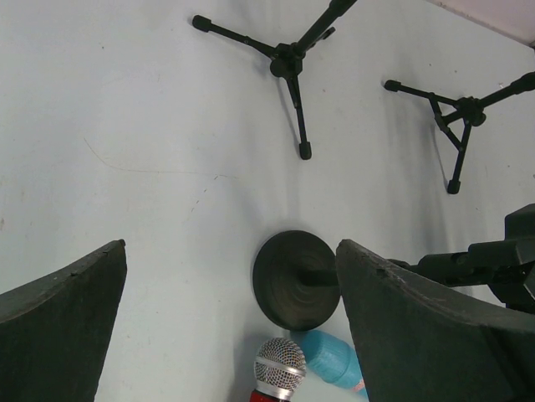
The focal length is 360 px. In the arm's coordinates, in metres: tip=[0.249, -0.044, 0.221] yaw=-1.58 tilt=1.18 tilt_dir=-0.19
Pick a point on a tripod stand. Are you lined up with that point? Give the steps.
Tripod stand: pixel (287, 54)
Where the gripper would land if lowered vertically: (144, 278)
Gap right in the image ≈ 0.145 m
Gap up in the image ≈ 0.260 m
Image right, in the arm's axes = (cos(yaw), sin(yaw)) = (cos(-1.58), sin(-1.58)) = (-0.009, -1.000)
Image up, in the arm's axes = (-sin(yaw), cos(yaw)) = (1.000, -0.009)
Move = gap right × image right + gap up × image up = 0.145 × (-0.009, -1.000) + 0.260 × (1.000, -0.009) = (0.259, -0.147) m
Target = tip + move = (0.249, -0.044) + (0.259, -0.147) = (0.508, -0.191) m
Distance to move = √(0.259² + (-0.147)²) = 0.298 m
Lined up (within 0.02 m)? 0.298 ≥ 0.02, so no
